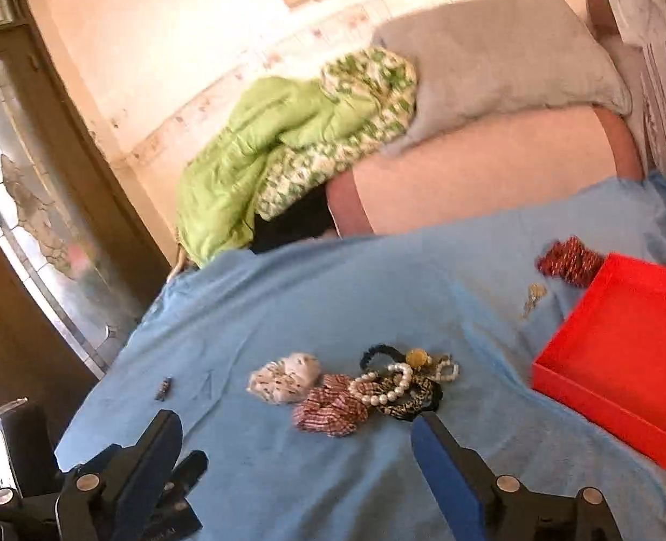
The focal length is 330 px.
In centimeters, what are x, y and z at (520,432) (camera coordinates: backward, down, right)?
(-23.4, 13.4, 17.3)

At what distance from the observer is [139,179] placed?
4.073 ft

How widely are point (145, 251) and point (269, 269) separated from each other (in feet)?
2.66

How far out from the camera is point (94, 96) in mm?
1052

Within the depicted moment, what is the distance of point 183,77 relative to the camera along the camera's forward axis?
0.97 meters

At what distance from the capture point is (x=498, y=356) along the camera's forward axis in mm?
319

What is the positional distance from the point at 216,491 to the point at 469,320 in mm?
365

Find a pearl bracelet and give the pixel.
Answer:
(385, 383)

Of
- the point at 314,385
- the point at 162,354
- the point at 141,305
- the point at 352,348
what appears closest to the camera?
the point at 314,385

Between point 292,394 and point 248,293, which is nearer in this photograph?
point 292,394

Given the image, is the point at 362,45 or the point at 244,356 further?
the point at 362,45

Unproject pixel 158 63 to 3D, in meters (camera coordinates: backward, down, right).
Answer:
(-0.948, -0.820, -0.612)

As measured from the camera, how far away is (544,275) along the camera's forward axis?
403 mm

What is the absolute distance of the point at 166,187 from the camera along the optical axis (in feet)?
4.06

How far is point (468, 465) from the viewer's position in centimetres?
7.4

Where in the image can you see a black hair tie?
[377, 356]

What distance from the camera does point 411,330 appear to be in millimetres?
421

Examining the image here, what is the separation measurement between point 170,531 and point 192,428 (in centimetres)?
29.3

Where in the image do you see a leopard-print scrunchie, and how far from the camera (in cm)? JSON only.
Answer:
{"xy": [417, 402], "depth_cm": 29.4}

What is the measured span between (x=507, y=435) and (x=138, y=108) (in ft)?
4.86
